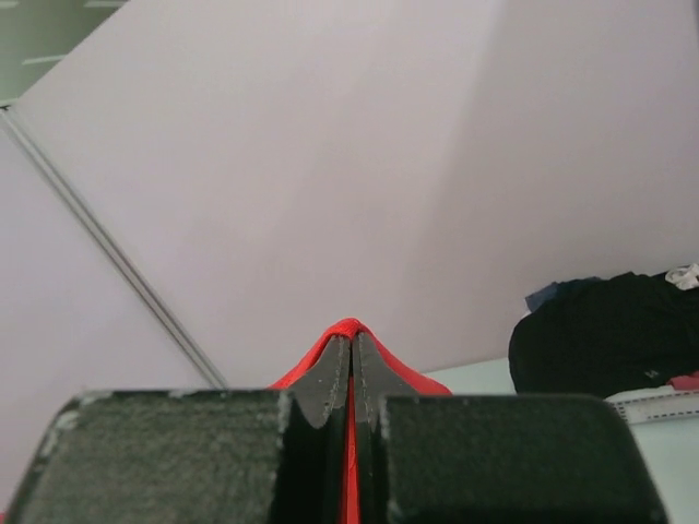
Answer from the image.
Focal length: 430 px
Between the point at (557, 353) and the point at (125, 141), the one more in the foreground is the point at (557, 353).
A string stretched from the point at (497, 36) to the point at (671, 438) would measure 634 mm.
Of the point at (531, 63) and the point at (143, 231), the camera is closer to the point at (531, 63).
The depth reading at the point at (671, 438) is 598 mm.
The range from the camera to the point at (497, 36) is 635 mm.
